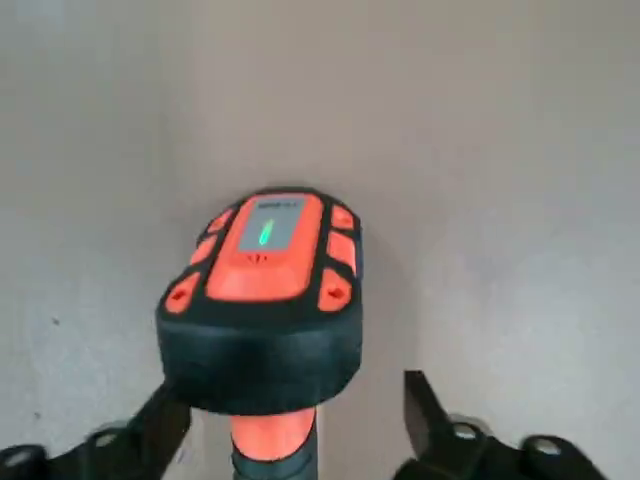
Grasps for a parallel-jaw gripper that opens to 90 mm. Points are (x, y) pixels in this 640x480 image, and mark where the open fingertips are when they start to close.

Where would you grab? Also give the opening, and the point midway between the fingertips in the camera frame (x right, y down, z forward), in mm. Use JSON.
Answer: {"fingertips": [[155, 291], [386, 318]], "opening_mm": 84, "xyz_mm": [-19, 23, 139]}

